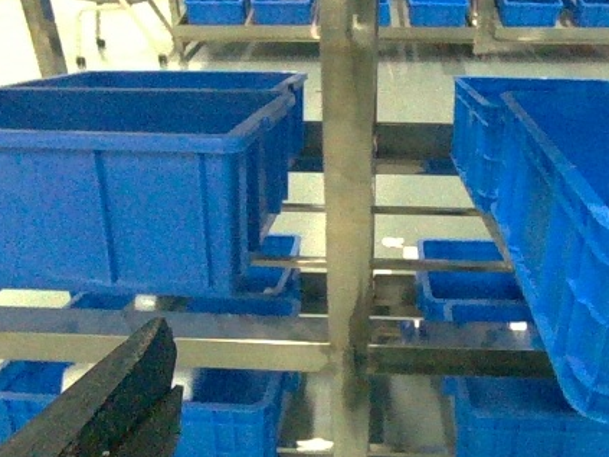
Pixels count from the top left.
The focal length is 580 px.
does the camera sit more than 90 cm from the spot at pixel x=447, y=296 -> yes
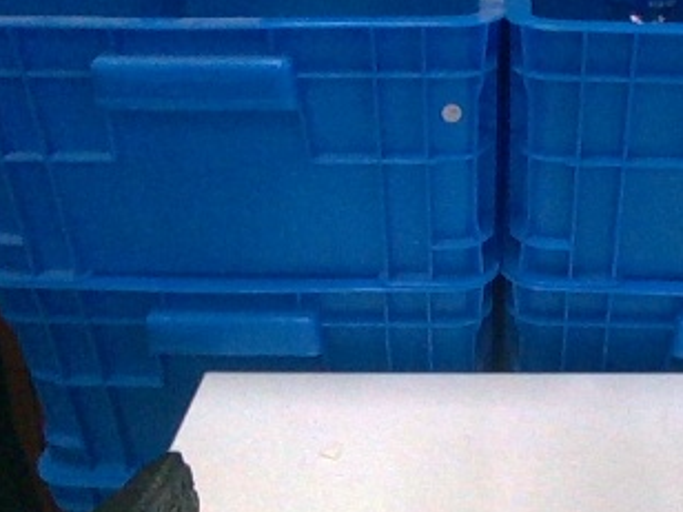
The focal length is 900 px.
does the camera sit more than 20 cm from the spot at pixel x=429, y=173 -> yes
